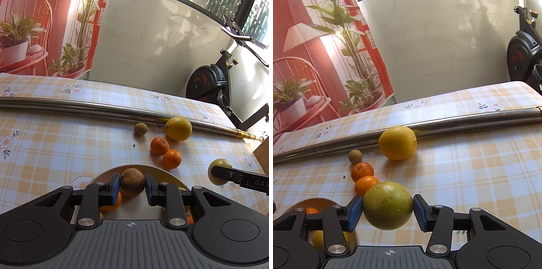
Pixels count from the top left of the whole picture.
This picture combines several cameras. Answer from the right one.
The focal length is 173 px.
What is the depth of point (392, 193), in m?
0.123
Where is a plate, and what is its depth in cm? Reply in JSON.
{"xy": [303, 203], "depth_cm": 26.2}
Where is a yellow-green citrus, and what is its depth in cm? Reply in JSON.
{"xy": [387, 204], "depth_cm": 11.9}
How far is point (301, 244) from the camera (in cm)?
5.5
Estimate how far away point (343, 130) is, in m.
0.450
